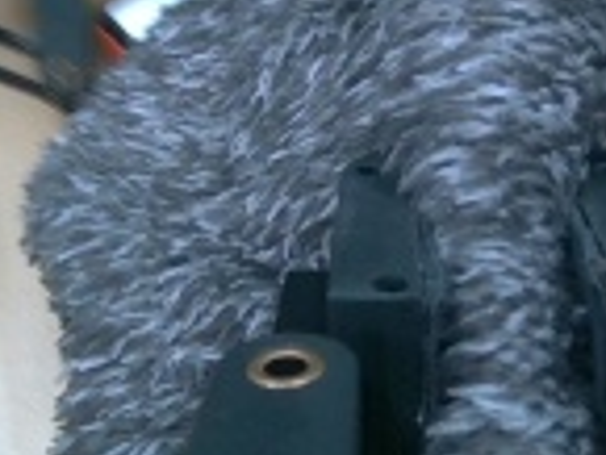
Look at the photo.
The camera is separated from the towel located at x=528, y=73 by eighty-nine millimetres.
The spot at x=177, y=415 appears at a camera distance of ninety-three millimetres.
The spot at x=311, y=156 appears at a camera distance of ninety-seven millimetres.
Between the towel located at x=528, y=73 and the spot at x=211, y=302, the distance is forty millimetres.
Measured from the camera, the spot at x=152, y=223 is one hundred six millimetres away.
